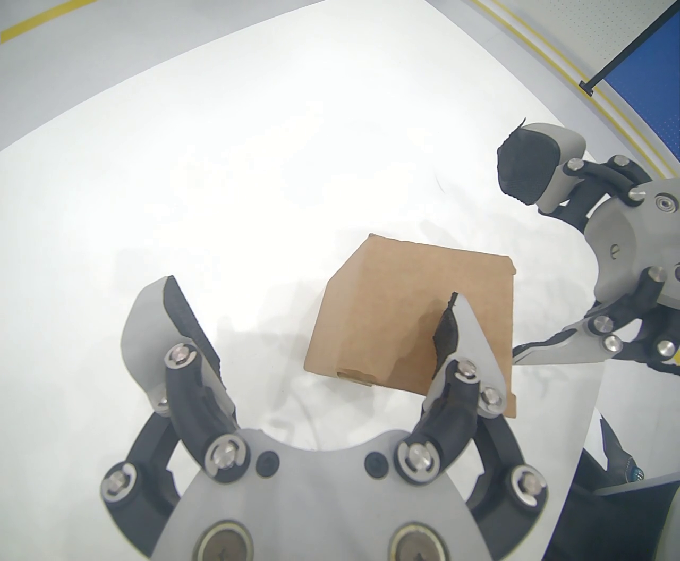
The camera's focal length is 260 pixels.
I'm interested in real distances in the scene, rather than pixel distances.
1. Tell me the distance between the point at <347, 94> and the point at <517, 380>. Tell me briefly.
Approximately 0.363 metres.
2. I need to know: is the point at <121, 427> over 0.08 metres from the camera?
yep
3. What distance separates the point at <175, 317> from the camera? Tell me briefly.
About 0.088 metres from the camera.
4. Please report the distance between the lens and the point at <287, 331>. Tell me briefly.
Maybe 0.202 metres.
